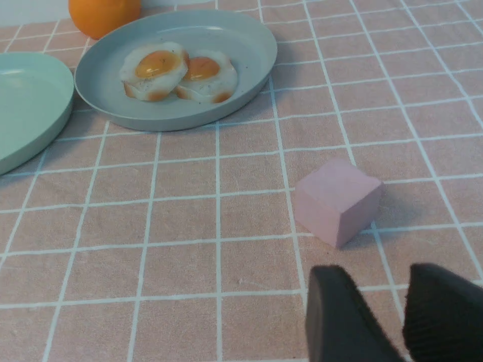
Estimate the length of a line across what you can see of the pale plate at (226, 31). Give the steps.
Actual size ≈ 18.3 cm
Opposite edges: (76, 87), (276, 54)
Apparent size = √((276 - 76)² + (87 - 54)²) = 203 px
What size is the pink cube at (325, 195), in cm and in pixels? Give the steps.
Actual size ≈ 4.9 cm
Opposite edges: (300, 180), (370, 222)
Apparent size = √((370 - 300)² + (222 - 180)²) = 82 px
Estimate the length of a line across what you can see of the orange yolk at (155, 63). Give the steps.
Actual size ≈ 4.3 cm
Opposite edges: (135, 71), (178, 55)
Apparent size = √((178 - 135)² + (71 - 55)²) = 46 px
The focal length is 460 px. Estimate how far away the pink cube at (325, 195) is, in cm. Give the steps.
Depth = focal length × actual size / apparent size = 460 × 4.9 / 82 = 27.5 cm
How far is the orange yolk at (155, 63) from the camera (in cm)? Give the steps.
Depth = focal length × actual size / apparent size = 460 × 4.3 / 46 = 43.0 cm
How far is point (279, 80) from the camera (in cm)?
40.5
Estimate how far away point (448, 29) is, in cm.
42.1
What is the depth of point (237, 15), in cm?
46.4
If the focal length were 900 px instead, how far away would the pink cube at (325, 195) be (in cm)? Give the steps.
Depth = focal length × actual size / apparent size = 900 × 4.9 / 82 = 53.8 cm
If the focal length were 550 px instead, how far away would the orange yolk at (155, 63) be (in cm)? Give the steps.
Depth = focal length × actual size / apparent size = 550 × 4.3 / 46 = 51.4 cm
